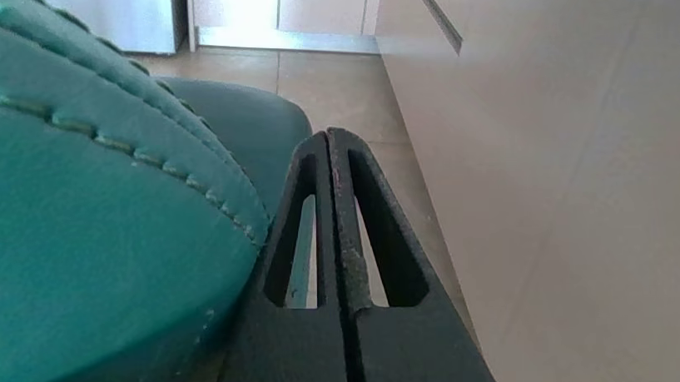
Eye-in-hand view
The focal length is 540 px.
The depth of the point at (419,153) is 1.413 metres.
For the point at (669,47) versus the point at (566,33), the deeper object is the point at (566,33).
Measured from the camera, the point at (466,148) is 1.050 metres away.
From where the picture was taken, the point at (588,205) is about 0.633 metres away.
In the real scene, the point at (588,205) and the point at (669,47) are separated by 0.191 metres, point to point.
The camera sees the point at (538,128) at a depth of 0.765 metres.
